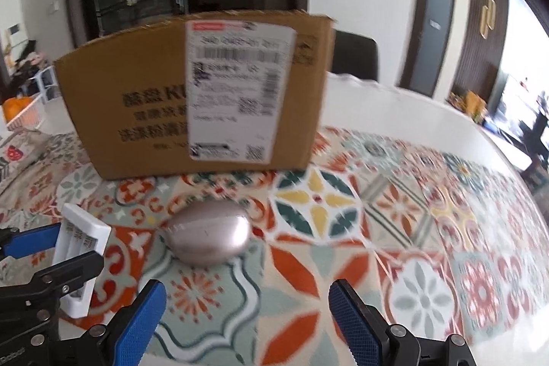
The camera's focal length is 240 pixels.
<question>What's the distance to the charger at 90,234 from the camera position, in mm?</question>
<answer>131 millimetres</answer>
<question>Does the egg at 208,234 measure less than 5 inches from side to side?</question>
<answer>Yes</answer>
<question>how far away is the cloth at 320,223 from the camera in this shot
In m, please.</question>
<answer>0.197 metres</answer>
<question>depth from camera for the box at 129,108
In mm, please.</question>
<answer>168 millimetres</answer>
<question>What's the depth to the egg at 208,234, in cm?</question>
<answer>15.8 centimetres</answer>
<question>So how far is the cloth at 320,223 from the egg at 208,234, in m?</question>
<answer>0.098 metres</answer>
